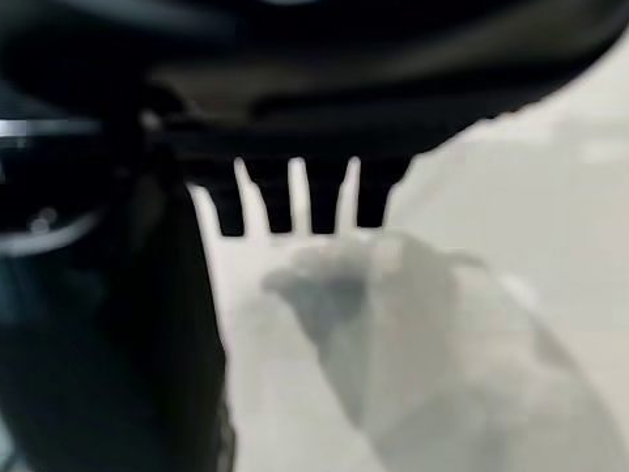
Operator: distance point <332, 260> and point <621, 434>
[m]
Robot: 0.138
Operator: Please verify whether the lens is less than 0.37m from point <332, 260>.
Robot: Yes.
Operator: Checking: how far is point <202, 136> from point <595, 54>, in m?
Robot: 0.063
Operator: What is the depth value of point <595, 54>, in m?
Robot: 0.058
